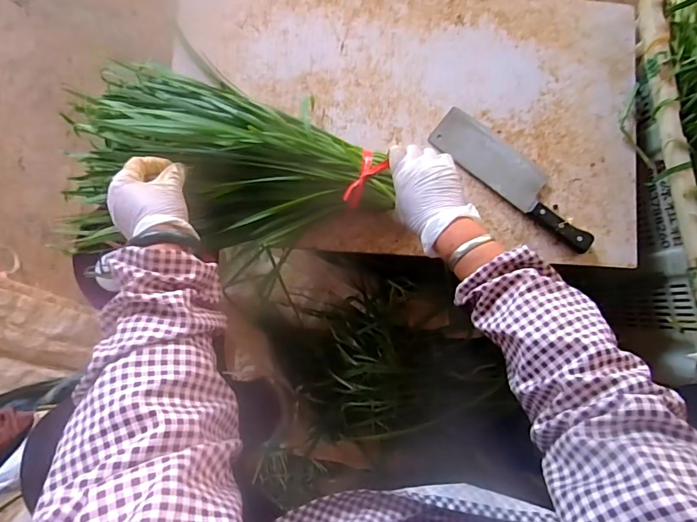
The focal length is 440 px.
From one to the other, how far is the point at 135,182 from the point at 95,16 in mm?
735

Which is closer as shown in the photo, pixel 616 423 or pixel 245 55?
pixel 616 423

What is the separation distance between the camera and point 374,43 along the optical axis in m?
0.617

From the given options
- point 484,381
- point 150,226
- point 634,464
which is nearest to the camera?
point 634,464

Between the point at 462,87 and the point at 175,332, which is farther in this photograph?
the point at 462,87

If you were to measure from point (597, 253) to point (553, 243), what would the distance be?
6.7 centimetres

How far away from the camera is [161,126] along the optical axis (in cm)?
54.0

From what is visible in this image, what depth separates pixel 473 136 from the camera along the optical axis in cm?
60.4

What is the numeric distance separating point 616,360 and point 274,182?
405mm

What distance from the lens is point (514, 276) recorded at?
0.413 m

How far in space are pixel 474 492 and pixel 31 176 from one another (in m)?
0.993

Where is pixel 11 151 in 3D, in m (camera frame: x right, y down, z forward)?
(-0.677, -0.221, 0.940)

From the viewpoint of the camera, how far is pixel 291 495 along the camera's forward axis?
86.1cm

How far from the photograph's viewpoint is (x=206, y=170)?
525 mm

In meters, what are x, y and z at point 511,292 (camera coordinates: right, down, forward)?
(0.160, 0.031, 0.415)

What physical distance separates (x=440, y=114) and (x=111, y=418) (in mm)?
518

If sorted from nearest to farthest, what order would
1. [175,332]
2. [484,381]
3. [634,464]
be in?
[634,464], [175,332], [484,381]

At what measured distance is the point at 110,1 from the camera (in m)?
0.974

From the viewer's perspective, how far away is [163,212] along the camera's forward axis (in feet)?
1.516

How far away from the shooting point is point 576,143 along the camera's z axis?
1.974 ft

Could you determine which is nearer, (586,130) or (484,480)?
(586,130)

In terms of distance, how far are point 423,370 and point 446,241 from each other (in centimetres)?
37.2

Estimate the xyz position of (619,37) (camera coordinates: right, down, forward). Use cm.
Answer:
(40.1, -33.1, 61.5)
